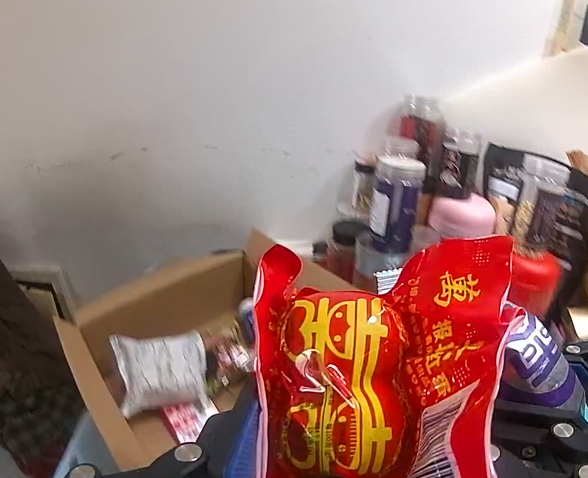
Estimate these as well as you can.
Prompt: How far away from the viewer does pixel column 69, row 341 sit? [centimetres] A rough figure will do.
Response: 29 cm

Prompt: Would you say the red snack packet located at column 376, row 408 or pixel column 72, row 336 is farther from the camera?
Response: Pixel column 72, row 336

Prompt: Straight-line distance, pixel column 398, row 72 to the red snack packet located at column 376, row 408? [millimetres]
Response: 576 mm

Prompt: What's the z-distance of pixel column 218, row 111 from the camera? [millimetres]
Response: 606 mm

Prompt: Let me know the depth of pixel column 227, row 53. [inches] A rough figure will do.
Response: 22 in

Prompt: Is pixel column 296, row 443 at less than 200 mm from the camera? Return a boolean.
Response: True

